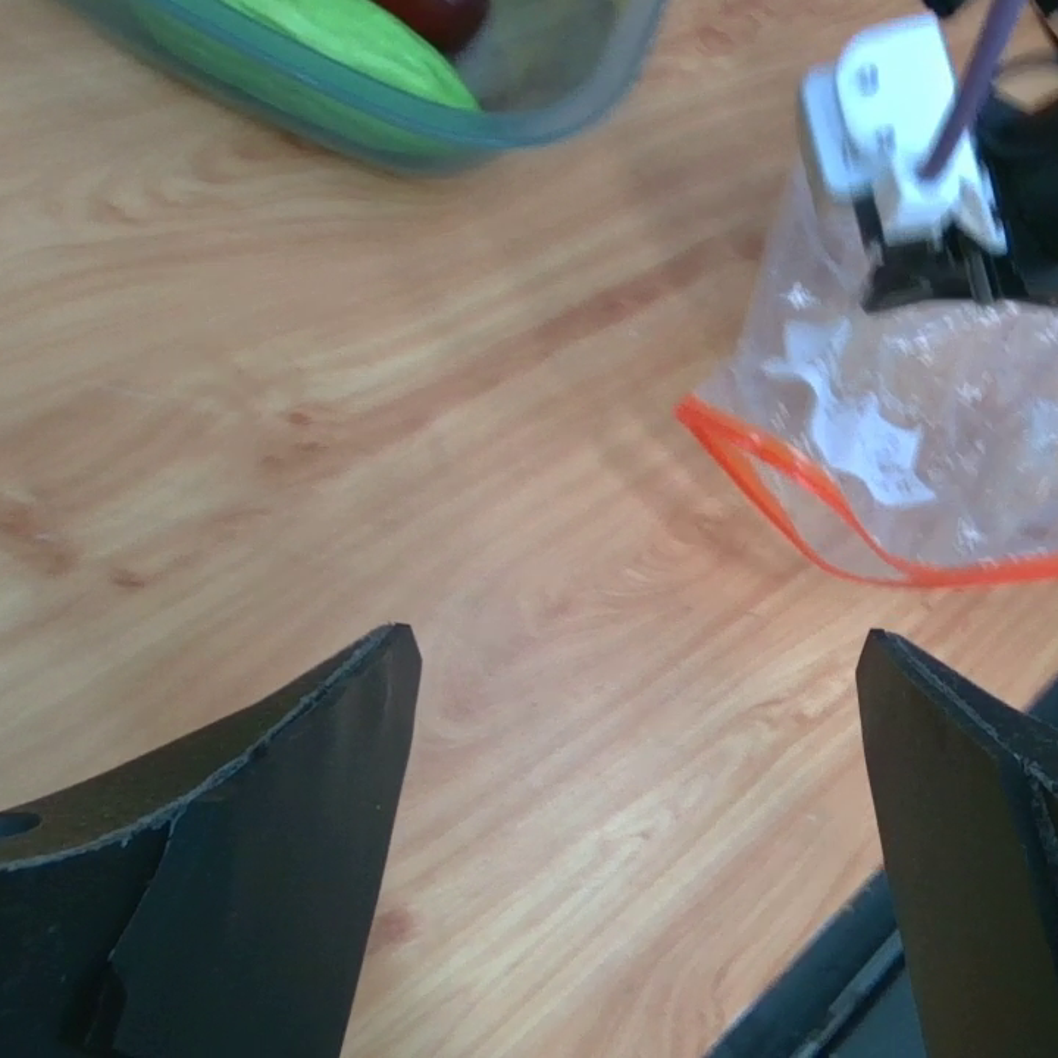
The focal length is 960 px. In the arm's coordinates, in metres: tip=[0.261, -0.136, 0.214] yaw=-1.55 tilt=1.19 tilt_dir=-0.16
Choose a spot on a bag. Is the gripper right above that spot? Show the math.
Bag: at (947, 419)
Where the gripper would land: (385, 737)
Offset right in the picture ~ 0.261 m
Offset up in the picture ~ 0.167 m
Picture right, in the arm's axes = (cos(yaw), sin(yaw)) = (cos(-1.55), sin(-1.55)) = (0.021, -1.000)
Picture up, in the arm's axes = (-sin(yaw), cos(yaw)) = (1.000, 0.021)
Move = offset right * picture right + offset up * picture up = 0.261 * (0.021, -1.000) + 0.167 * (1.000, 0.021) = (0.172, -0.257) m
Goal = tip + move = (0.261, -0.136) + (0.172, -0.257) = (0.433, -0.393) m
Distance to move = sqrt(0.172**2 + (-0.257)**2) = 0.309 m
Lined up (within 0.02 m)? 0.309 >= 0.02, so no
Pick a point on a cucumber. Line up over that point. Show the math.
Cucumber: at (351, 56)
Where the gripper would land: (385, 737)
Offset right in the picture ~ -0.042 m
Offset up in the picture ~ 0.224 m
Picture right, in the arm's axes = (cos(yaw), sin(yaw)) = (cos(-1.55), sin(-1.55)) = (0.021, -1.000)
Picture up, in the arm's axes = (-sin(yaw), cos(yaw)) = (1.000, 0.021)
Move = offset right * picture right + offset up * picture up = -0.042 * (0.021, -1.000) + 0.224 * (1.000, 0.021) = (0.223, 0.047) m
Goal = tip + move = (0.261, -0.136) + (0.223, 0.047) = (0.484, -0.089) m
Distance to move = sqrt(0.223**2 + 0.047**2) = 0.228 m
Lined up to begin with (within 0.02 m)? 0.228 >= 0.02, so no
